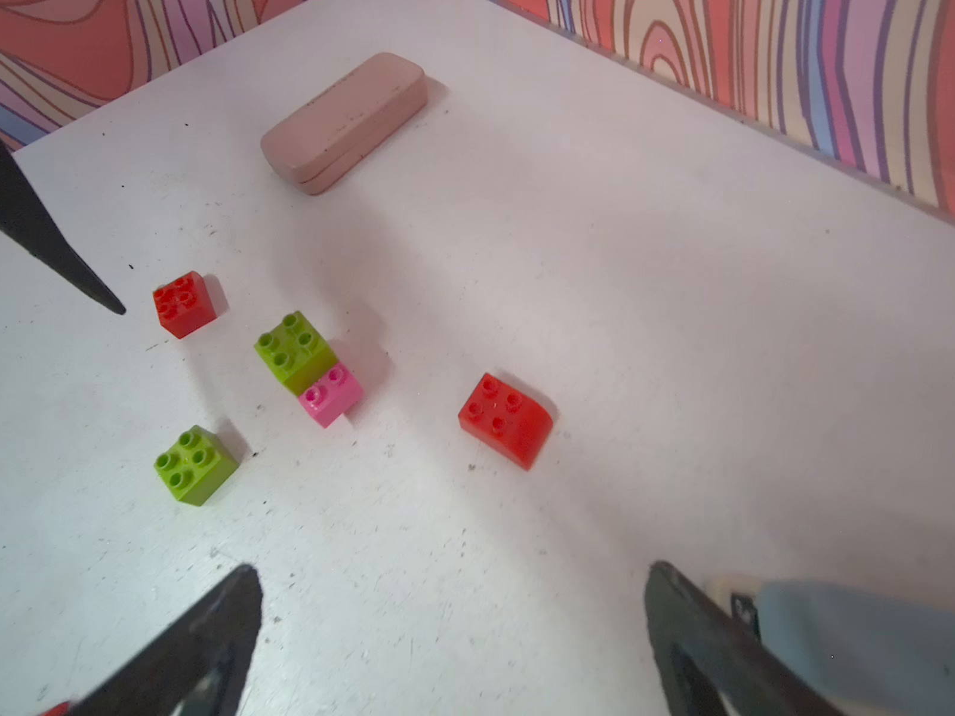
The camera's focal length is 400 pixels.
Operator: what move, relative to the hand itself, reaches the pink case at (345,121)
Measure in cm.
Robot: Left: 10.4 centimeters, up: 10.4 centimeters and forward: 35.0 centimeters
Operator: How far ahead along the tool axis is the side red brick from the TCP (cm)?
Robot: 21.8 centimeters
Operator: What's the left/right, up/down, in/out move that gets the jaws onto the pale stapler (cm)?
Robot: Right: 14.4 centimeters, down: 5.0 centimeters and forward: 1.7 centimeters
Operator: Lateral shift needed to align the end effector with the side red brick (cm)?
Robot: Left: 20.4 centimeters
